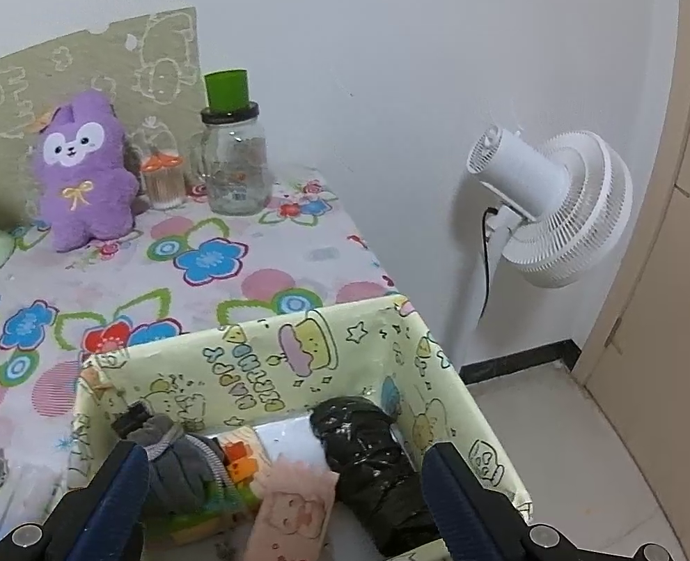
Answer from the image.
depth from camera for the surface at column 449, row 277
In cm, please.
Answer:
93.6
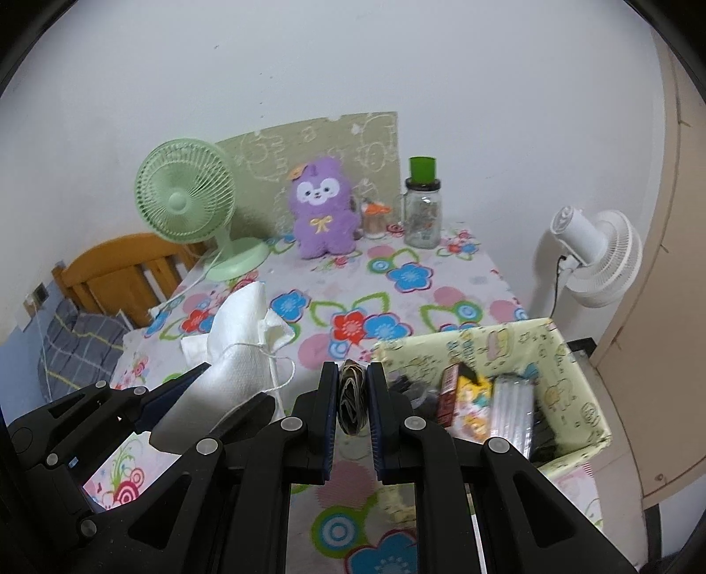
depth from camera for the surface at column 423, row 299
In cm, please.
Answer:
42.9
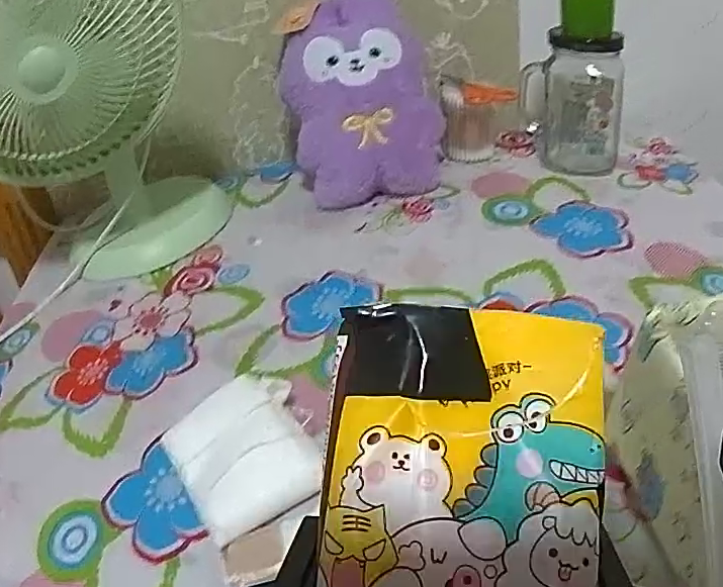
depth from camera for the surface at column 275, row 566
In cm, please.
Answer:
27.3
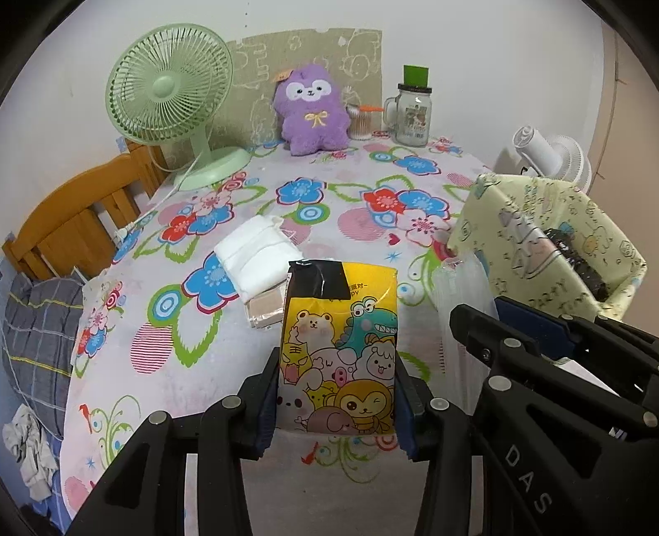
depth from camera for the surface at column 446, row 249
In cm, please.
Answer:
26.0
